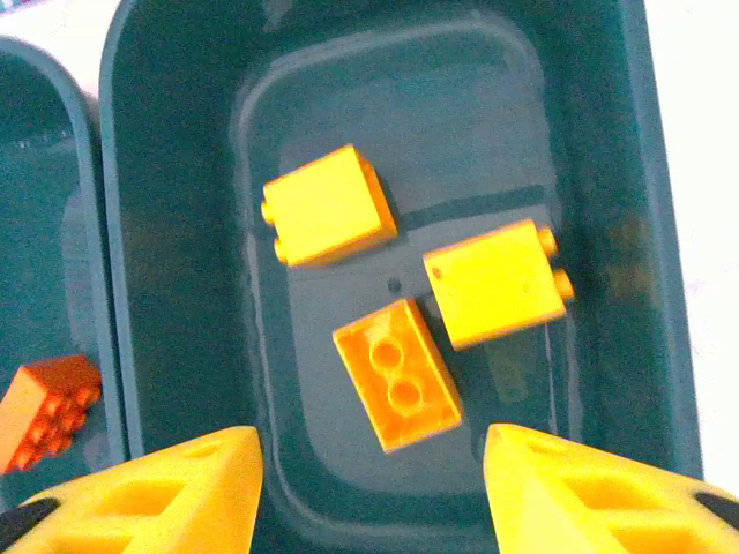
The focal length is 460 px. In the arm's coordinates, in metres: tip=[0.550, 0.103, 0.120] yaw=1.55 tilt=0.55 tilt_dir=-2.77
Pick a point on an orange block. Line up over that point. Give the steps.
Orange block: at (390, 357)
Spot straight below the gripper: (418, 383)
Gap right in the picture ≈ -0.010 m
Gap up in the picture ≈ 0.010 m
Picture right, in the arm's axes = (cos(yaw), sin(yaw)) = (cos(1.55), sin(1.55)) = (0.021, 1.000)
Picture up, in the arm's axes = (-sin(yaw), cos(yaw)) = (-1.000, 0.021)
Move = gap right · picture right + gap up · picture up = -0.010 · (0.021, 1.000) + 0.010 · (-1.000, 0.021) = (-0.010, -0.010) m
Goal = tip + move = (0.550, 0.103) + (-0.010, -0.010) = (0.540, 0.093) m
Distance to move = √((-0.010)² + (-0.010)²) = 0.014 m
Lined up already (within 0.02 m)? 0.014 < 0.02, so yes
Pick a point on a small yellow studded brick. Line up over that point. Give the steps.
Small yellow studded brick: at (497, 285)
Spot straight below the gripper: (418, 383)
Gap right in the picture ≈ 0.028 m
Gap up in the picture ≈ 0.035 m
Picture right, in the arm's axes = (cos(yaw), sin(yaw)) = (cos(1.55), sin(1.55)) = (0.021, 1.000)
Picture up, in the arm's axes = (-sin(yaw), cos(yaw)) = (-1.000, 0.021)
Move = gap right · picture right + gap up · picture up = 0.028 · (0.021, 1.000) + 0.035 · (-1.000, 0.021) = (-0.034, 0.029) m
Goal = tip + move = (0.550, 0.103) + (-0.034, 0.029) = (0.516, 0.132) m
Distance to move = √((-0.034)² + 0.029²) = 0.045 m
Lined up already (within 0.02 m)? 0.045 ≥ 0.02, so no
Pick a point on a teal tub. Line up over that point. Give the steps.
Teal tub: at (497, 112)
Spot straight below the gripper: (418, 383)
Gap right in the picture ≈ 0.032 m
Gap up in the picture ≈ 0.105 m
Picture right, in the arm's axes = (cos(yaw), sin(yaw)) = (cos(1.55), sin(1.55)) = (0.021, 1.000)
Picture up, in the arm's axes = (-sin(yaw), cos(yaw)) = (-1.000, 0.021)
Move = gap right · picture right + gap up · picture up = 0.032 · (0.021, 1.000) + 0.105 · (-1.000, 0.021) = (-0.104, 0.034) m
Goal = tip + move = (0.550, 0.103) + (-0.104, 0.034) = (0.446, 0.137) m
Distance to move = √((-0.104)² + 0.034²) = 0.109 m
Lined up already (within 0.02 m)? 0.109 ≥ 0.02, so no
